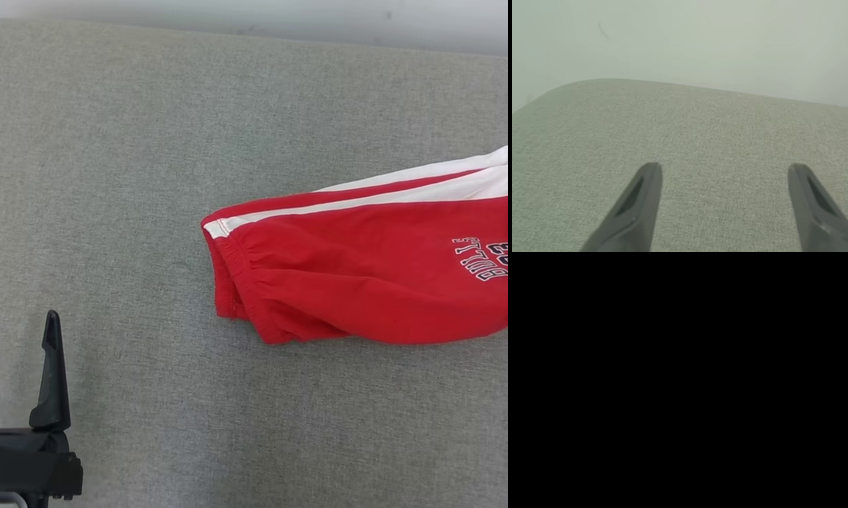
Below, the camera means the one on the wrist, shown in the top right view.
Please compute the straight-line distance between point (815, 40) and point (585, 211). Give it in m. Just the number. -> 0.500
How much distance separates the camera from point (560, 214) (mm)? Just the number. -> 241
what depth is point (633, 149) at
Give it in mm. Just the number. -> 309
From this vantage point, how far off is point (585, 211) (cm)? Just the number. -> 24.1
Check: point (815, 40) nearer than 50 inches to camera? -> Yes
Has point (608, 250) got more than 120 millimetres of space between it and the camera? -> No
